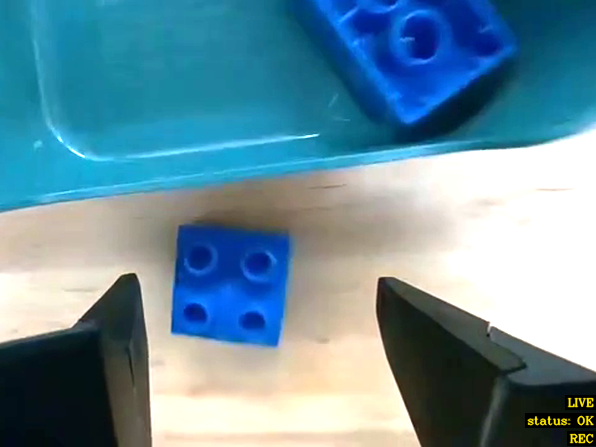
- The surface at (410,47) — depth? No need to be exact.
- 0.11 meters
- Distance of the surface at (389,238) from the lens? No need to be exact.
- 0.13 meters
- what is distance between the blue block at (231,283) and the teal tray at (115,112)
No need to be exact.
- 0.07 meters
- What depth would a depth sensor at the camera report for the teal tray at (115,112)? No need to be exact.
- 0.13 meters
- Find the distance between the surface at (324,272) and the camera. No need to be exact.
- 0.13 meters
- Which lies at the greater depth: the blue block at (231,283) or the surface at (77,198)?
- the blue block at (231,283)
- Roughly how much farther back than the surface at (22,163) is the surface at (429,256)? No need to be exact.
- 0.03 meters
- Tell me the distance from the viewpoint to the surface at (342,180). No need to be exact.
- 0.13 meters
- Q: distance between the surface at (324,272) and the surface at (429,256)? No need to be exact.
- 0.03 meters
